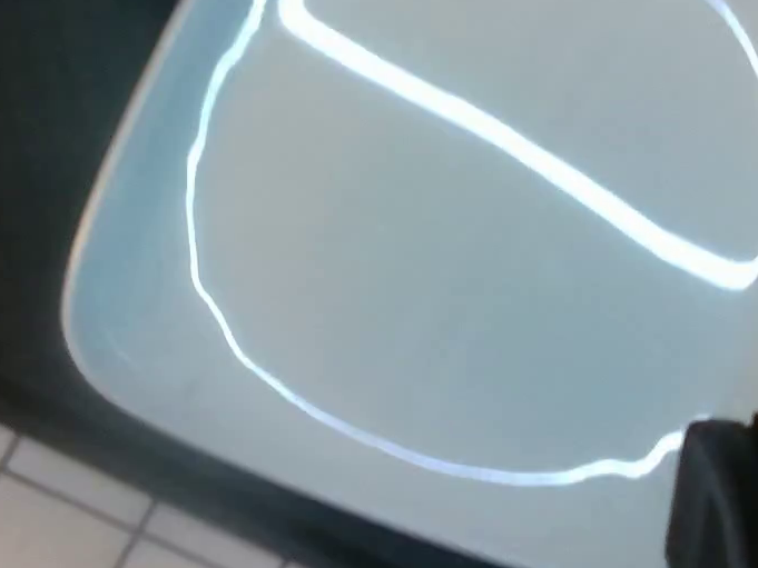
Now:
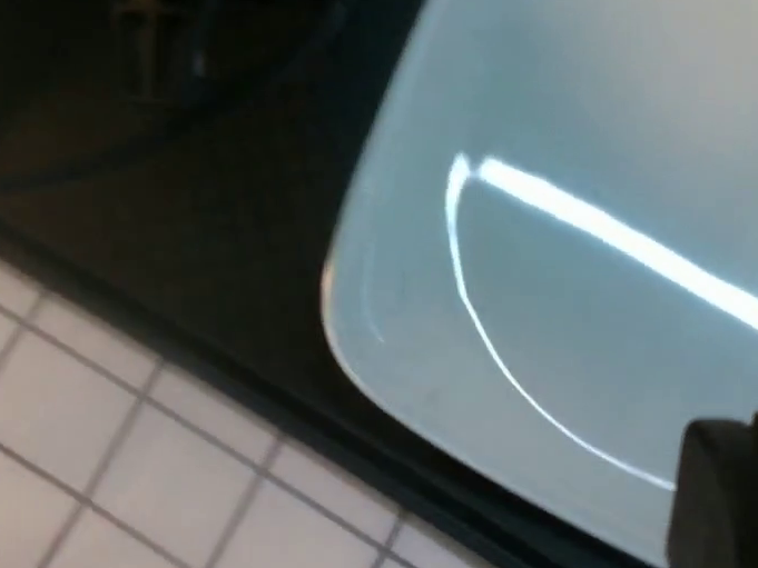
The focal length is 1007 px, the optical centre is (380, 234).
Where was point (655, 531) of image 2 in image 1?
[405, 501]
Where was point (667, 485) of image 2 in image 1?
[418, 455]
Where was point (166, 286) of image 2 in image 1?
out of view
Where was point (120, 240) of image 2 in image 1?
out of view
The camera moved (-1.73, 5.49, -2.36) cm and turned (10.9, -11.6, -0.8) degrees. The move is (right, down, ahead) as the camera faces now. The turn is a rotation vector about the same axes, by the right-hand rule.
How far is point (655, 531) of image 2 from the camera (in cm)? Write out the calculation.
In image 1: (405, 501)
Lens distortion: small
Without the rotation = (405, 501) rotated by (-10.9, 11.6, 0.8) degrees = (618, 733)
Parallax in y = 733 − 531 = 202 px
Pixels from centre = 733 − 234 = 499 px
Depth = (focal length × move down − pixels from centre × move ahead) ÷ parallax = (1007 × 5.49 − 499 × (-2.36)) ÷ 202 = (5528.43 − (-1177.64)) ÷ 202 = 6706.07 ÷ 202 = 33.2 cm
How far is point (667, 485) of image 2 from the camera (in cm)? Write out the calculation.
In image 1: (418, 455)
Lens distortion: small
Without the rotation = (418, 455) rotated by (-10.9, 11.6, 0.8) degrees = (632, 680)
Parallax in y = 680 − 485 = 195 px
Pixels from centre = 680 − 234 = 446 px
Depth = (focal length × move down − pixels from centre × move ahead) ÷ parallax = (1007 × 5.49 − 446 × (-2.36)) ÷ 195 = (5528.43 − (-1052.56)) ÷ 195 = 6580.99 ÷ 195 = 33.7 cm
